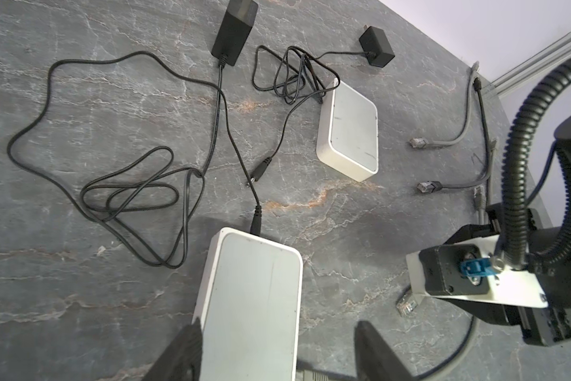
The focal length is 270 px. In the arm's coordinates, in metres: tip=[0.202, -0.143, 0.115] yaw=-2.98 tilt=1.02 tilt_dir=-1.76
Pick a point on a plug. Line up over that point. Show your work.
Plug: pixel (238, 21)
Where the gripper would land: (187, 338)
Offset right in the picture ≈ 0.001 m
Offset up in the picture ≈ 0.233 m
Picture right, in the arm's axes = (cos(yaw), sin(yaw)) = (cos(-2.98), sin(-2.98)) = (-0.987, -0.161)
Picture up, in the arm's axes = (-sin(yaw), cos(yaw)) = (0.161, -0.987)
Move = offset right × picture right + offset up × picture up = 0.001 × (-0.987, -0.161) + 0.233 × (0.161, -0.987) = (0.037, -0.230) m
Goal = tip + move = (0.202, -0.143) + (0.037, -0.230) = (0.239, -0.373) m
Length of the move = √(0.037² + (-0.230)²) = 0.233 m
Lined up before the move (within 0.02 m)? 0.233 ≥ 0.02, so no
